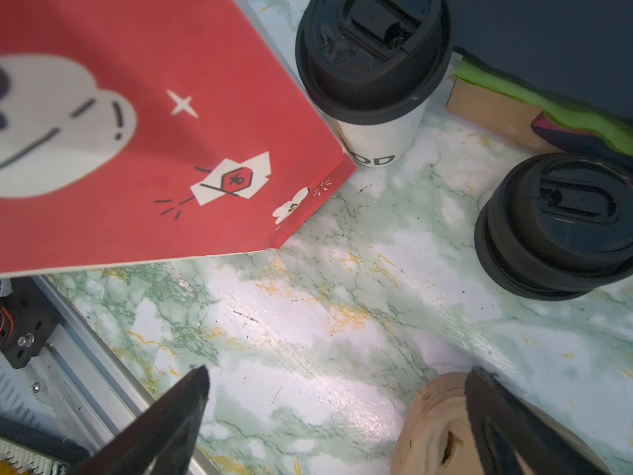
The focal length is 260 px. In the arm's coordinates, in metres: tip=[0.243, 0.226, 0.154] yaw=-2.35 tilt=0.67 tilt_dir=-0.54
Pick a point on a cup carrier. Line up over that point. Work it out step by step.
Cup carrier: pixel (435, 428)
Going straight down, the gripper lands at: (362, 321)
Offset right in the picture ≈ 0.044 m
Offset up in the picture ≈ -0.042 m
Picture right, in the arm's axes = (cos(yaw), sin(yaw)) = (cos(-2.35), sin(-2.35)) = (-0.703, -0.711)
Picture up, in the arm's axes = (-sin(yaw), cos(yaw)) = (0.711, -0.703)
Move = offset right × picture right + offset up × picture up = 0.044 × (-0.703, -0.711) + (-0.042) × (0.711, -0.703) = (-0.061, -0.002) m
Goal = tip + move = (0.243, 0.226) + (-0.061, -0.002) = (0.182, 0.224) m
Distance to move = √((-0.061)² + (-0.002)²) = 0.061 m
Already lined up (within 0.02 m)? 0.061 ≥ 0.02, so no
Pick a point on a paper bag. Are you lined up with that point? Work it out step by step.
Paper bag: pixel (98, 135)
Going straight down, the gripper lands at: (362, 321)
Offset right in the picture ≈ -0.058 m
Offset up in the picture ≈ 0.070 m
Picture right, in the arm's axes = (cos(yaw), sin(yaw)) = (cos(-2.35), sin(-2.35)) = (-0.703, -0.711)
Picture up, in the arm's axes = (-sin(yaw), cos(yaw)) = (0.711, -0.703)
Move = offset right × picture right + offset up × picture up = -0.058 × (-0.703, -0.711) + 0.070 × (0.711, -0.703) = (0.091, -0.008) m
Goal = tip + move = (0.243, 0.226) + (0.091, -0.008) = (0.334, 0.218) m
Distance to move = √(0.091² + (-0.008)²) = 0.091 m
Lined up (within 0.02 m)? 0.091 ≥ 0.02, so no
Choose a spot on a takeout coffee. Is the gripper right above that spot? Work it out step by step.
Takeout coffee: pixel (375, 82)
Going straight down, the gripper lands at: (362, 321)
Offset right in the picture ≈ 0.018 m
Offset up in the picture ≈ 0.122 m
Picture right, in the arm's axes = (cos(yaw), sin(yaw)) = (cos(-2.35), sin(-2.35)) = (-0.703, -0.711)
Picture up, in the arm's axes = (-sin(yaw), cos(yaw)) = (0.711, -0.703)
Move = offset right × picture right + offset up × picture up = 0.018 × (-0.703, -0.711) + 0.122 × (0.711, -0.703) = (0.074, -0.099) m
Goal = tip + move = (0.243, 0.226) + (0.074, -0.099) = (0.317, 0.127) m
Distance to move = √(0.074² + (-0.099)²) = 0.124 m
Lined up (within 0.02 m)? 0.124 ≥ 0.02, so no
